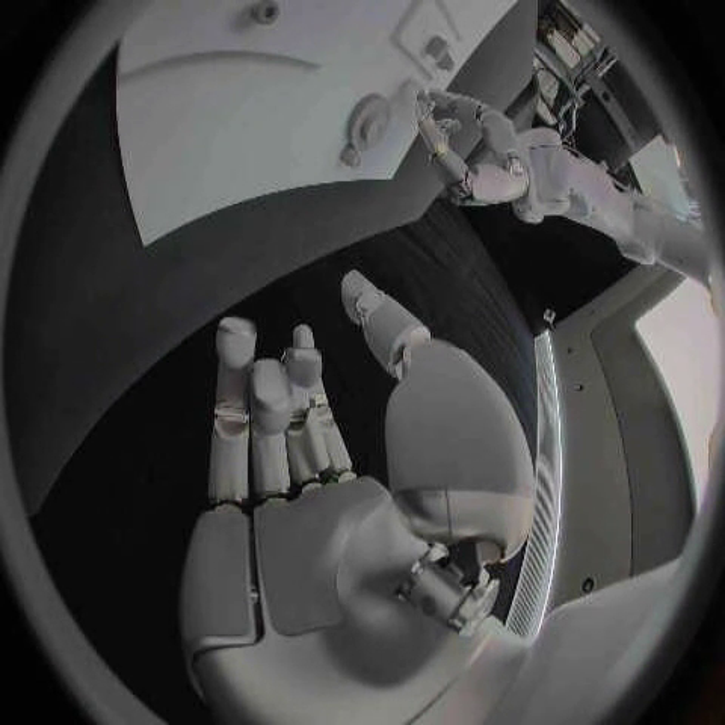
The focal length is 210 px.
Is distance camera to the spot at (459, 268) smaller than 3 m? yep
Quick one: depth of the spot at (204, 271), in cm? 18.7 cm
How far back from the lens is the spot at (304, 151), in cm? 16.6 cm
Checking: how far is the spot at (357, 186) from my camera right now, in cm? 29.4 cm
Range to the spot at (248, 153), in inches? 4.9 in
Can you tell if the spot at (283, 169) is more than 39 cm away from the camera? nope
